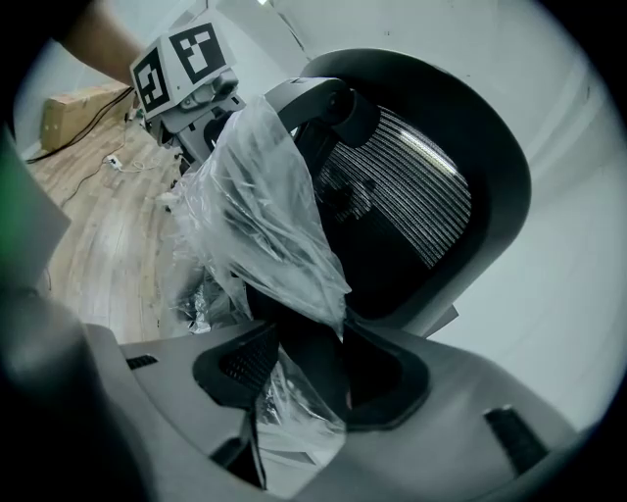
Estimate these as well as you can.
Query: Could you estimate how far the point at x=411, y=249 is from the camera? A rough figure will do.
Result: ~23 inches
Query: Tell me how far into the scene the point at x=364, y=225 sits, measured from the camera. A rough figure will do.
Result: ~26 inches
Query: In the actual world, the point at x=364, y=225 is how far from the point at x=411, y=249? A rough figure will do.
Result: ~9 inches
